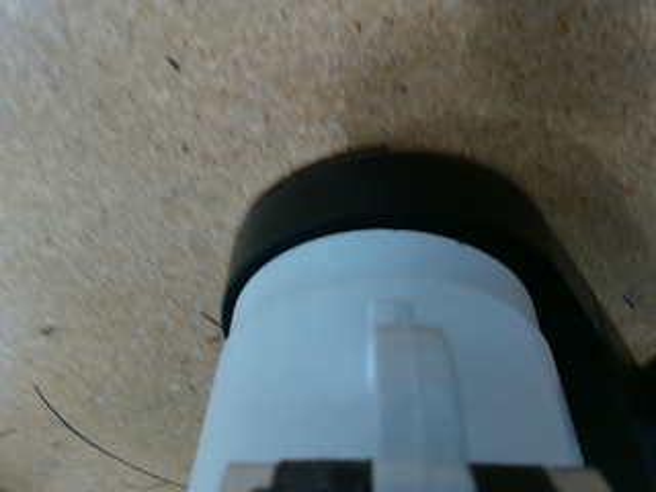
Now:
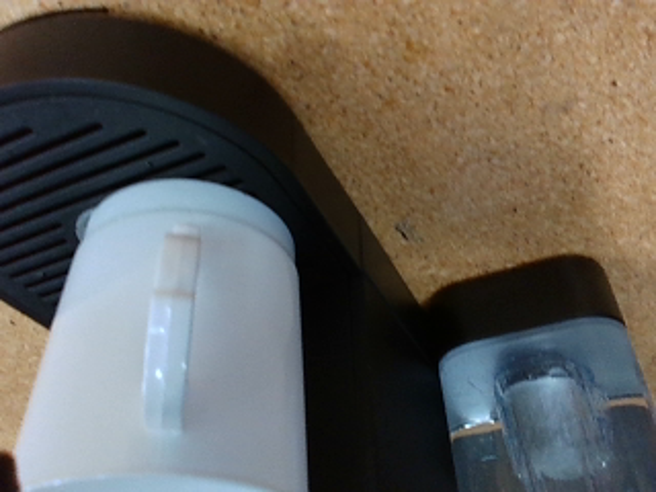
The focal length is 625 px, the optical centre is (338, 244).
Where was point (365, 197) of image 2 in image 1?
[596, 273]
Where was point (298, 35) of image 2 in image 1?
[550, 147]
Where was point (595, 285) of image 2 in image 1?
out of view
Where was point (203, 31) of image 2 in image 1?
[465, 154]
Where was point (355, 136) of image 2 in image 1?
[593, 221]
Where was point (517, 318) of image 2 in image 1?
out of view
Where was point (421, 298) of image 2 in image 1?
[642, 361]
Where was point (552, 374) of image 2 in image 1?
out of view
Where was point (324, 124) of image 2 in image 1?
[564, 214]
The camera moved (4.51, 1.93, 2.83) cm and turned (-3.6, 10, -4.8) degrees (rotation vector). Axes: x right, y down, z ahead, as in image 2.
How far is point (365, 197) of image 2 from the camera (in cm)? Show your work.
Same point in image 1: (596, 273)
Lens distortion: small
Corrected for the turn = (596, 273) rotated by (3.6, -10, 4.8) degrees = (474, 249)
Shift in x = 474 - 365 = 109 px
Pixels from centre = 474 - 338 = 136 px
Depth = (focal length · move right - pixels from centre · move ahead) / shift = (625 · 4.51 - 136 · 2.83) / 109 = (2818.75 - 384.88) / 109 = 2433.87 / 109 = 22.3 cm
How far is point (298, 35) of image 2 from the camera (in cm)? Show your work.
Same point in image 1: (550, 147)
Lens distortion: small
Corrected for the turn = (550, 147) rotated by (3.6, -10, 4.8) degrees = (444, 125)
Shift in x = 444 - 298 = 146 px
Pixels from centre = 444 - 338 = 106 px
Depth = (focal length · move right - pixels from centre · move ahead) / shift = (625 · 4.51 - 106 · 2.83) / 146 = (2818.75 - 299.98) / 146 = 2518.77 / 146 = 17.3 cm
